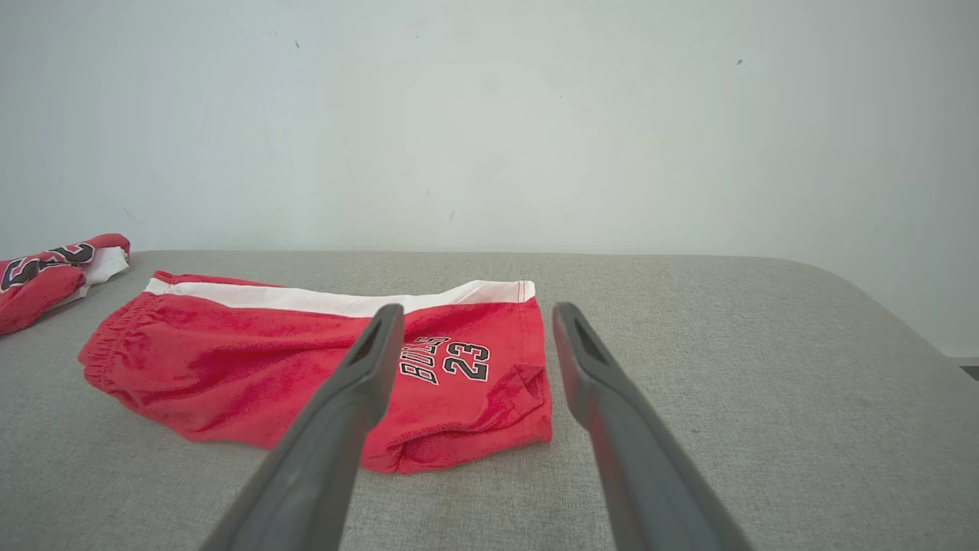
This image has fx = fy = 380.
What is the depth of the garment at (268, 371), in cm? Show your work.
Real size ~ 27.9 cm
Opposite edges: (84, 367), (546, 379)
Size in the image = sqrt((546 - 84)**2 + (379 - 367)**2) = 462 px
Depth = focal length * real size / size in the image = 380 * 27.9 / 462 = 22.9 cm
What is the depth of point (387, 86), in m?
0.488
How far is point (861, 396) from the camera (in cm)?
24.0
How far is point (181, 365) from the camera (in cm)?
22.1
